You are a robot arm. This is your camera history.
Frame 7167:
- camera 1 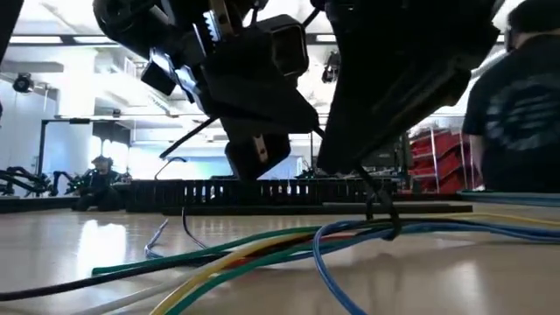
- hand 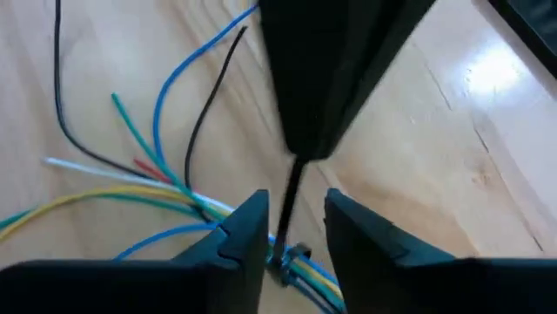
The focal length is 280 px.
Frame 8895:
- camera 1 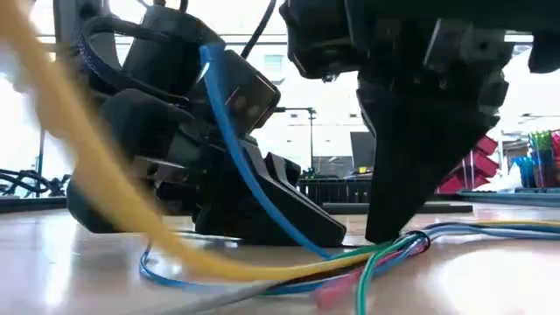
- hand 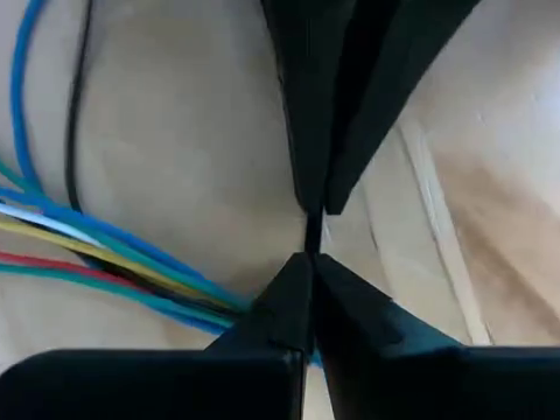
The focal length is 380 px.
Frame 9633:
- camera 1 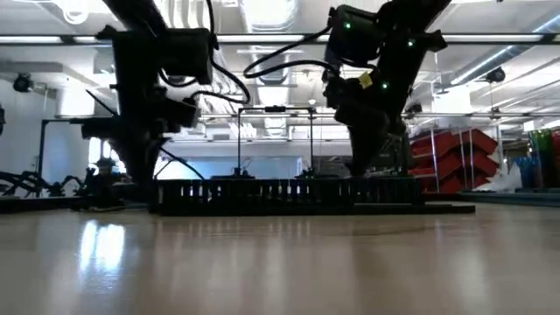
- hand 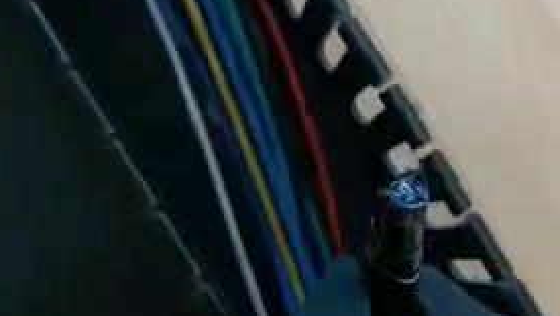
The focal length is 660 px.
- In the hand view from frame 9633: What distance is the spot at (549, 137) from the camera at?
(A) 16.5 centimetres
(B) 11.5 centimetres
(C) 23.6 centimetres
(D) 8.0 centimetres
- A
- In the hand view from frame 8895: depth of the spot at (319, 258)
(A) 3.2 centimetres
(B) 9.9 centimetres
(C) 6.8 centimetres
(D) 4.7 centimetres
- B
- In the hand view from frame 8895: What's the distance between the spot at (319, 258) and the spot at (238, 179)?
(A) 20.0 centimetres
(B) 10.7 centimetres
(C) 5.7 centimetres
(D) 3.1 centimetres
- D
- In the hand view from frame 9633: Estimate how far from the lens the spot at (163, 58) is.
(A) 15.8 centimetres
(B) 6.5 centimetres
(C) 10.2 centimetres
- A
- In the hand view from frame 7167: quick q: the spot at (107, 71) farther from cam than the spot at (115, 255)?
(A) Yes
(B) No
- A
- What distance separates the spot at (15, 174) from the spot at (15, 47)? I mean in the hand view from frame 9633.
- 2.9 centimetres.
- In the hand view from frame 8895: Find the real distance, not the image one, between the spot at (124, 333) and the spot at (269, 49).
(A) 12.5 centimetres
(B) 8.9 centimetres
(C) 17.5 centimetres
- B
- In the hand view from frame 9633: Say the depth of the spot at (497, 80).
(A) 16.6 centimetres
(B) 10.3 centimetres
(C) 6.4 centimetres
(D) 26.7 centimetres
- A
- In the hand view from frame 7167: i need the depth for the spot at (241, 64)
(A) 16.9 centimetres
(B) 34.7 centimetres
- A
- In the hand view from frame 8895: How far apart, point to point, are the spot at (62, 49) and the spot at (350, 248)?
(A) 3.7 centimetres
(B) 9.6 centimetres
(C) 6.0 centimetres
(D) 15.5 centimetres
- B
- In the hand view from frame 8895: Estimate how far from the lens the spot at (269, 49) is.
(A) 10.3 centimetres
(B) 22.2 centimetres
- A
